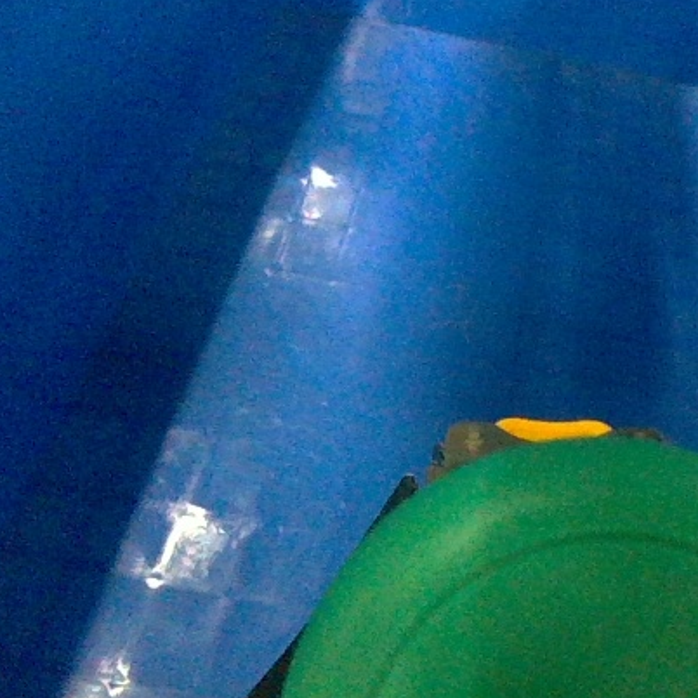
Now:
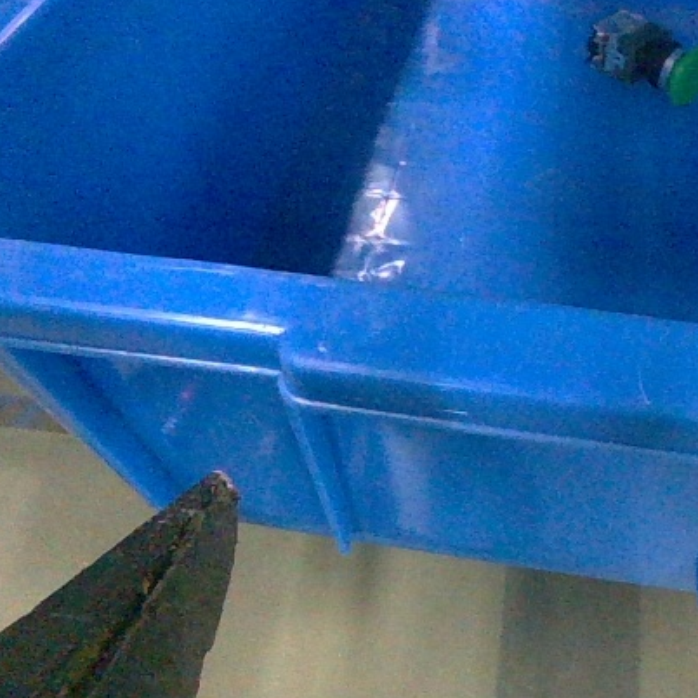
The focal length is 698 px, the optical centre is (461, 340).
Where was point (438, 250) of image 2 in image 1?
[306, 389]
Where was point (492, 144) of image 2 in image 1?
[388, 243]
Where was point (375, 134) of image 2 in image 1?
[251, 223]
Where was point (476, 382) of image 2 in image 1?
out of view
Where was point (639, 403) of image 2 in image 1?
out of view
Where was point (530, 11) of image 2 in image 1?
[456, 63]
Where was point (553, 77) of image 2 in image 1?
[471, 152]
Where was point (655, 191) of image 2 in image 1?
[571, 315]
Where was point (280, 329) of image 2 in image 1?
out of view
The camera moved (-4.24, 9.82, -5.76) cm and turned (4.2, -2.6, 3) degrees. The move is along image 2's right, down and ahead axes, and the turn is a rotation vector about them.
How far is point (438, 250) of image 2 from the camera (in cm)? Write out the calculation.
In image 1: (306, 389)
Lens distortion: small
Without the rotation = (306, 389) rotated by (-4.2, 2.6, -3) degrees = (342, 447)
Disparity in y = 447 − 250 = 197 px
Pixels from centre = 447 − 340 = 107 px
Depth = (focal length × move down − pixels from centre × move ahead) / disparity = (698 × 9.82 − 107 × (-5.76)) / 197 = (6854.36 − (-616.32)) / 197 = 7470.68 / 197 = 37.9 cm
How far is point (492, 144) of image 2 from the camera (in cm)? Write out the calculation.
In image 1: (388, 243)
Lens distortion: small
Without the rotation = (388, 243) rotated by (-4.2, 2.6, -3) degrees = (417, 298)
Disparity in y = 298 − 144 = 154 px
Pixels from centre = 298 − 340 = -42 px
Depth = (focal length × move down − pixels from centre × move ahead) / disparity = (698 × 9.82 − (-42) × (-5.76)) / 154 = (6854.36 − 241.92) / 154 = 6612.44 / 154 = 42.9 cm
